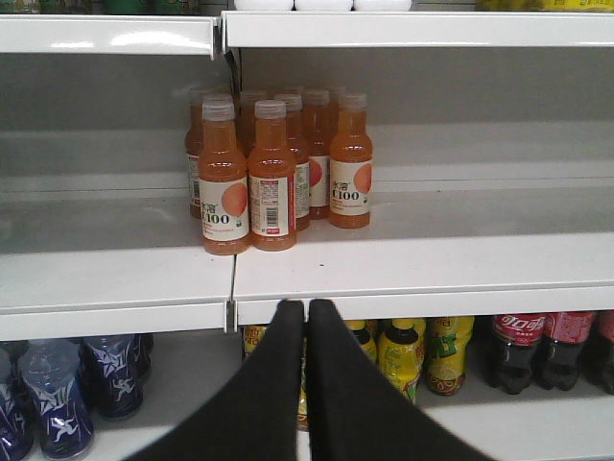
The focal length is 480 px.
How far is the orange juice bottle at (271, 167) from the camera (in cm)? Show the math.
Actual size ≈ 19.9 cm
Edge pixels: (271, 100), (271, 250)
Apparent size = 250 − 100 = 150 px
Distance from the camera = focal length × actual size / apparent size = 480 × 19.9 / 150 = 63.7 cm
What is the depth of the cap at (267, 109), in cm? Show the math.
Actual size ≈ 3.8 cm
Edge pixels: (254, 109), (285, 109)
Apparent size = 285 − 254 = 31 px
Distance from the camera = focal length × actual size / apparent size = 480 × 3.8 / 31 = 58.8 cm
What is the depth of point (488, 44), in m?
0.447
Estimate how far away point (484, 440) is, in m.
0.730
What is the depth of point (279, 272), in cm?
60.0
